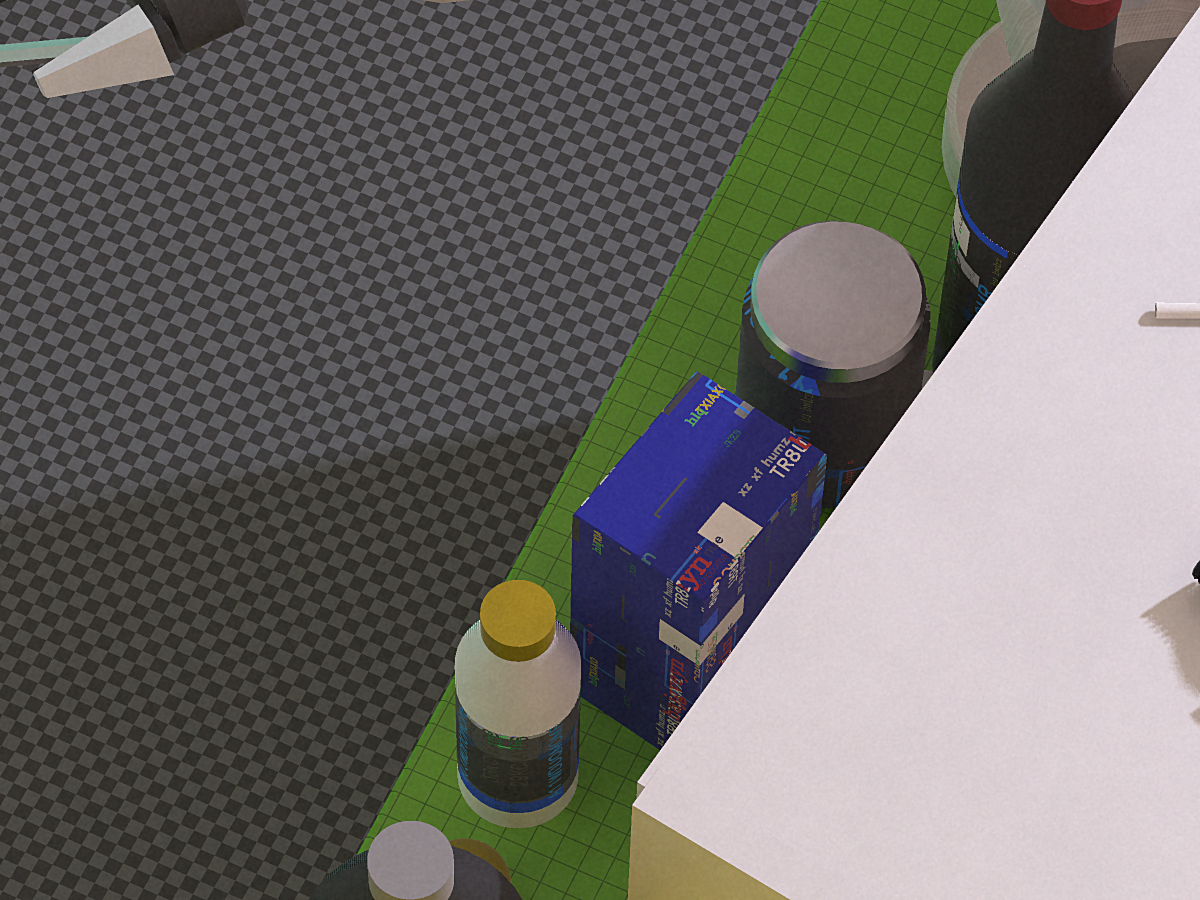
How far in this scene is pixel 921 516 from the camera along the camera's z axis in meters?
1.742

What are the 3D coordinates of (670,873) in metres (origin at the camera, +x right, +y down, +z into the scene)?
(0.025, 0.152, 1.710)

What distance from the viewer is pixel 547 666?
1906 mm

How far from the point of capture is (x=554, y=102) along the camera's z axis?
302.8 centimetres

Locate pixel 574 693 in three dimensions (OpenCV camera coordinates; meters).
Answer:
(-0.010, 0.098, 1.928)

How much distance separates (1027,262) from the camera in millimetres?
1797

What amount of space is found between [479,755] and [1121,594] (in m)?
0.338

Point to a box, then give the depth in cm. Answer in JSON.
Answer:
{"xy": [686, 552], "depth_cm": 189.5}

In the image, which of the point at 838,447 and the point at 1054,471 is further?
the point at 838,447

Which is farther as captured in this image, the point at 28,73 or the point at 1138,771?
the point at 28,73

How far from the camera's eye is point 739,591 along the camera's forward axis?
6.306 feet

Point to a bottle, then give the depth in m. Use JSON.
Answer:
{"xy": [517, 708], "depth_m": 1.913}

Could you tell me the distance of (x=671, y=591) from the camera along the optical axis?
1.897 m

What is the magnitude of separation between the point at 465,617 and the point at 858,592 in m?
1.133

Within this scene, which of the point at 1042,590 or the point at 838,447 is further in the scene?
the point at 838,447

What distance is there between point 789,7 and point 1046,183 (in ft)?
3.785

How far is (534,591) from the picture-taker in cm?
189.6

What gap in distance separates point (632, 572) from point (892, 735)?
23.5 cm

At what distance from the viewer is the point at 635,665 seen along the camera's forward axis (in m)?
1.974
